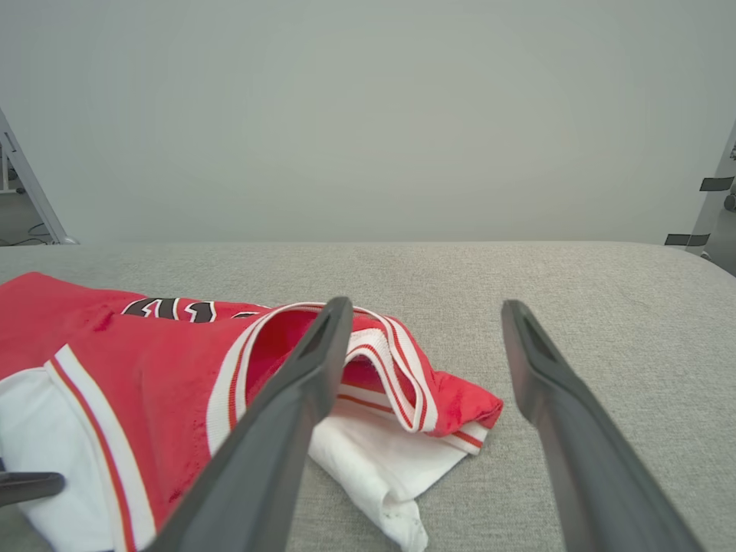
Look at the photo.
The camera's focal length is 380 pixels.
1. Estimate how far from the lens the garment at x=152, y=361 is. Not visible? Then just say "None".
roughly 9 inches
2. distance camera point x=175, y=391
roughly 8 inches
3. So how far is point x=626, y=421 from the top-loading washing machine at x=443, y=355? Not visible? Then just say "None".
None
